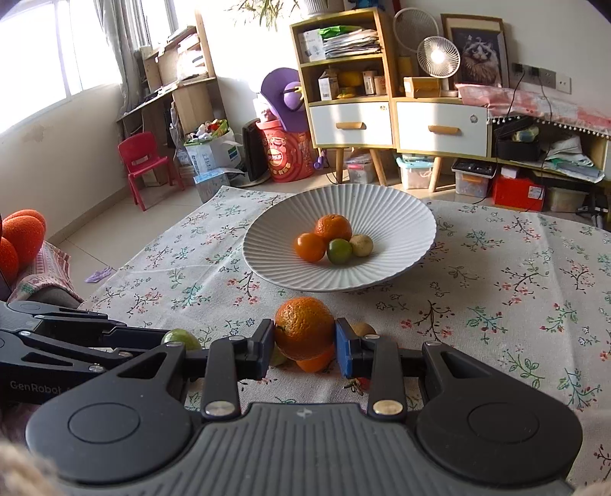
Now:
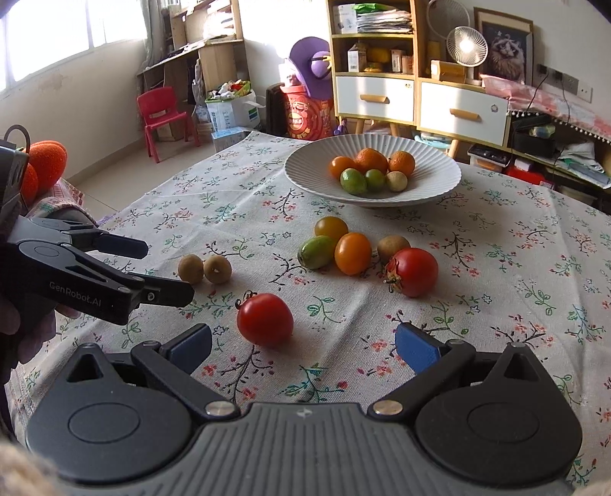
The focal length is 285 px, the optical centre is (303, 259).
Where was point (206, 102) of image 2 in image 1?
[185, 145]
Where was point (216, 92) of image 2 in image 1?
[193, 135]
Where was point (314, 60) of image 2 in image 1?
[286, 92]
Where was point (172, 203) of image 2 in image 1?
[143, 281]
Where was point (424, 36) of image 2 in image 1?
[393, 52]
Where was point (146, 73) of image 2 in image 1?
[125, 118]
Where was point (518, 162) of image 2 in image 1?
[504, 170]
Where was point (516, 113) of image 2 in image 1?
[496, 120]
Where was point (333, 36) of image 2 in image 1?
[302, 66]
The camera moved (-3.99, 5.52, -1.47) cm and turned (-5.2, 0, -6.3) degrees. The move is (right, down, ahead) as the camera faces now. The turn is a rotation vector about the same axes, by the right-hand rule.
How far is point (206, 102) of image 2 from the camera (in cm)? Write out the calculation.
Match in image 1: (185, 145)
Lens distortion: too large to triangulate
Depth ≈ 146.4 cm
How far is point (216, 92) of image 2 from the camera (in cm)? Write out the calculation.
Match in image 1: (193, 135)
Lens distortion: too large to triangulate
Depth ≈ 145.1 cm
